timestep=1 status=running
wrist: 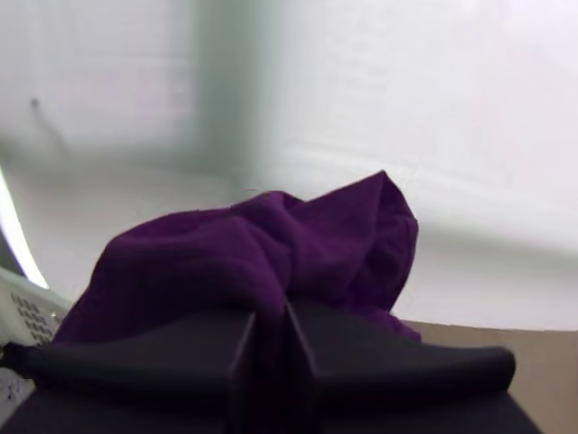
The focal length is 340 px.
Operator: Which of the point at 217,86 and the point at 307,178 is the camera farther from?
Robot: point at 307,178
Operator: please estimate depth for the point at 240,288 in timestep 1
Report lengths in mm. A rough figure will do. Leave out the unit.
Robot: 85
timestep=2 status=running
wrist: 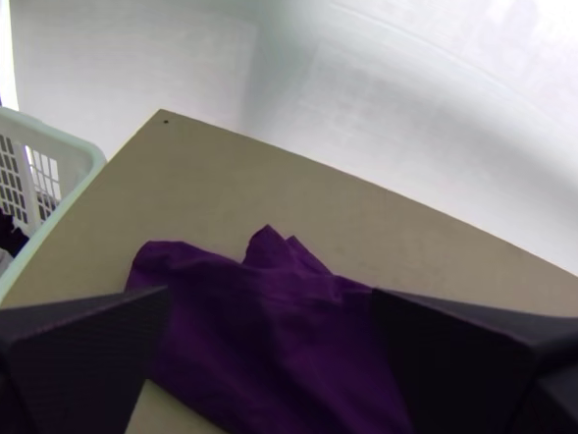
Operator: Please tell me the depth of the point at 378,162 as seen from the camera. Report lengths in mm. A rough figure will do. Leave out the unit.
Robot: 522
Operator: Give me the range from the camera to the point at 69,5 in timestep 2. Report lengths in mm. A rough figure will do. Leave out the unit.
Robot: 376
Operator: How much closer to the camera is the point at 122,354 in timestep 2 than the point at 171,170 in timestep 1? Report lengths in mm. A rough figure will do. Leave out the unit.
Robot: 390
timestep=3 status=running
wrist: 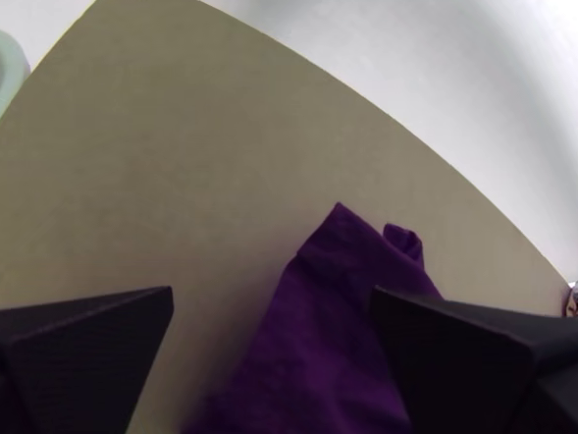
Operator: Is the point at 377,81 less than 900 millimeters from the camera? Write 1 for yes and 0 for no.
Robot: 1
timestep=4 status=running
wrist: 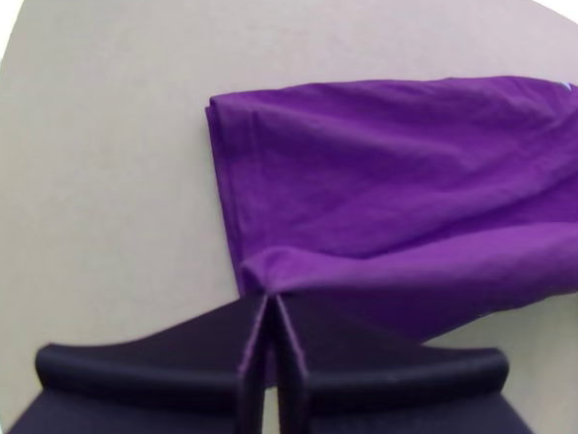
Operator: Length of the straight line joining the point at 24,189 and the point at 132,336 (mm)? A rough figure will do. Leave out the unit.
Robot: 164
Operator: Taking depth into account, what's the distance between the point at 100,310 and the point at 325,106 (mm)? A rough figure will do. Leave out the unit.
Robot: 241
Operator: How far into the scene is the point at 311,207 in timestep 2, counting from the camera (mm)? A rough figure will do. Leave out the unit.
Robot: 395
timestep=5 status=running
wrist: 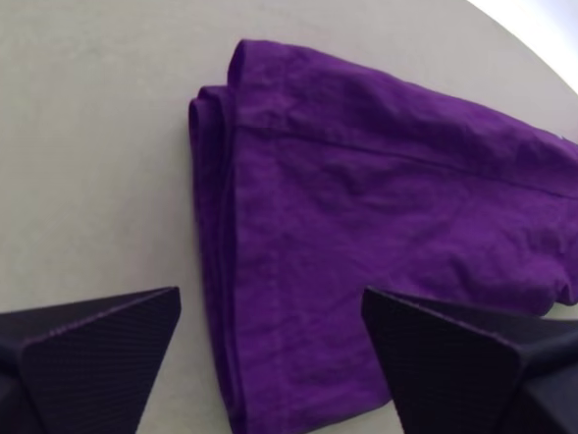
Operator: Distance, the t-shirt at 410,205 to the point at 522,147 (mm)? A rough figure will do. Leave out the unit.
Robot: 137
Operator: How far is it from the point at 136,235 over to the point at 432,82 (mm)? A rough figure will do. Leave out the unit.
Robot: 242
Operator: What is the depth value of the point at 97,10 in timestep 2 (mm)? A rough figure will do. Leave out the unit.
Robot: 384
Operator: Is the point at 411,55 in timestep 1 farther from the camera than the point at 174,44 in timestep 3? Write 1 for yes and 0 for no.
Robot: 1
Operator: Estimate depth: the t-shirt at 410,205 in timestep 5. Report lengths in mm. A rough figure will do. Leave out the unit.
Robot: 200
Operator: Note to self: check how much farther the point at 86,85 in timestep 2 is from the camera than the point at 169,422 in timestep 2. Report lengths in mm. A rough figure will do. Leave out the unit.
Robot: 281
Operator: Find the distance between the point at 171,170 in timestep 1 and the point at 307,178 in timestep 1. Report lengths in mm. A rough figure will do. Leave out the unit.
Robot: 194
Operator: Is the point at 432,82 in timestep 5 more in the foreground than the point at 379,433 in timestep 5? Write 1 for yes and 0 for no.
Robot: 0
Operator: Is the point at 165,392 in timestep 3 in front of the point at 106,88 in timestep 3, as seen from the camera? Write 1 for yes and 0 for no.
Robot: 1
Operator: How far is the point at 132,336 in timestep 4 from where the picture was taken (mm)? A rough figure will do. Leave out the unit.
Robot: 235
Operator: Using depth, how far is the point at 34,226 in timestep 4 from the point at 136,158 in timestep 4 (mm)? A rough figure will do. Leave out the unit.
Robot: 114
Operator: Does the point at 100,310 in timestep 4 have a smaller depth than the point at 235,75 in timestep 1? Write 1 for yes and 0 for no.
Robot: 1
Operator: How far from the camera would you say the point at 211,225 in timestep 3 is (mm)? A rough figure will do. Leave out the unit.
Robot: 186
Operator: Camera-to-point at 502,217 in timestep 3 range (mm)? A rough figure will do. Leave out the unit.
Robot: 420
